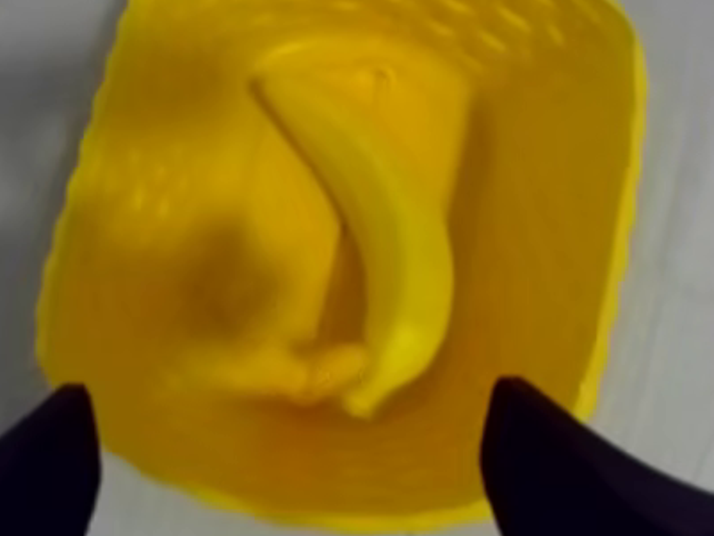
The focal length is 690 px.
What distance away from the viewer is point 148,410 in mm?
223

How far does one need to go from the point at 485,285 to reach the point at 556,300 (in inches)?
2.10

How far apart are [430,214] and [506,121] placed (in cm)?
5.7

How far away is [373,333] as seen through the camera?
1.007 feet

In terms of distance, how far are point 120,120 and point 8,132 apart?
0.133 meters

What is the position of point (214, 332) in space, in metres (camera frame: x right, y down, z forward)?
(-0.063, 0.028, 0.299)

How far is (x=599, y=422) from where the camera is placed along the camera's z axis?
344 mm

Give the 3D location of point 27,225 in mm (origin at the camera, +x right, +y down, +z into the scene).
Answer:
(-168, -23, 324)

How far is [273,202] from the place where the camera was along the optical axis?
319mm

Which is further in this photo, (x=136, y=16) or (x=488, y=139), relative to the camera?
(x=488, y=139)

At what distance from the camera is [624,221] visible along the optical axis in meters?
0.222

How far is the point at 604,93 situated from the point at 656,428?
0.198 meters

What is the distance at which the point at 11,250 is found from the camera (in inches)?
12.66

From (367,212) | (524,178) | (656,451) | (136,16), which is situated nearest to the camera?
(136,16)

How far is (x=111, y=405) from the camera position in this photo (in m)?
0.210

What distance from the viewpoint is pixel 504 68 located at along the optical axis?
0.306m

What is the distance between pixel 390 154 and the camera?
0.321 metres

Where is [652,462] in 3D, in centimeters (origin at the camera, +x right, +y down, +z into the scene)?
(16.5, 10.5, 34.4)

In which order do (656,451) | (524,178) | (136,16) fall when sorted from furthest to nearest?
(656,451) → (524,178) → (136,16)

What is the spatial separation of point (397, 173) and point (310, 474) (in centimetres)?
15.0

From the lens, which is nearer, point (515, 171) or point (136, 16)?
point (136, 16)

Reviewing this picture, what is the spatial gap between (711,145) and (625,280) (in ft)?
0.338

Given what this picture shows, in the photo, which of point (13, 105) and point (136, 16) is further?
point (13, 105)
